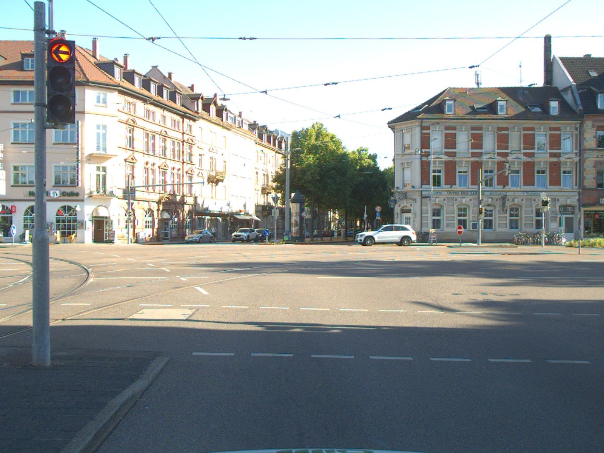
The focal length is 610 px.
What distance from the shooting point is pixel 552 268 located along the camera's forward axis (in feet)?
68.4

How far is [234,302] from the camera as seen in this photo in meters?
11.1

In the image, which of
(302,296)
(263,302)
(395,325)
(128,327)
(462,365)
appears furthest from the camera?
(302,296)

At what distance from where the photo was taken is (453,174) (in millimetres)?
58129

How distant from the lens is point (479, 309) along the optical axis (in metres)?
11.2

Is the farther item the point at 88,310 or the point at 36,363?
the point at 88,310

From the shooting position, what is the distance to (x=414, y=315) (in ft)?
33.4

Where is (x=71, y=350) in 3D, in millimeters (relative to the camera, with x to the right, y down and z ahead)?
(-2637, 1355, 6935)

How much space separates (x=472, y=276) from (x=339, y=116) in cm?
890

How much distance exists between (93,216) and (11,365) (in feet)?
176

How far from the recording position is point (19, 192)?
5666 cm

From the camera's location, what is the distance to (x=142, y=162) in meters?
63.3

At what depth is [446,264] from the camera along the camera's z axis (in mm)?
22402

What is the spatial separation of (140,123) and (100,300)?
54871 mm

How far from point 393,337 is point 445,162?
170 ft

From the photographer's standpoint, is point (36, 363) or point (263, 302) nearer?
point (36, 363)

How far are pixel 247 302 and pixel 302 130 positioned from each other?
2397 inches

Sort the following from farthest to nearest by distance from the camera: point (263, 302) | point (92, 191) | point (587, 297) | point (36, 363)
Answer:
point (92, 191) > point (587, 297) > point (263, 302) > point (36, 363)

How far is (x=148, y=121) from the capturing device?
6475cm

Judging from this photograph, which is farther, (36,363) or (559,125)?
(559,125)

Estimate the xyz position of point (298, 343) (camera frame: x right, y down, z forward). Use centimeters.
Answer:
(-5, 141, 769)

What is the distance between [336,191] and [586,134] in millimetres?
26154

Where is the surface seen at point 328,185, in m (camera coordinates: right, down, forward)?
(3.00, -4.33, 68.41)
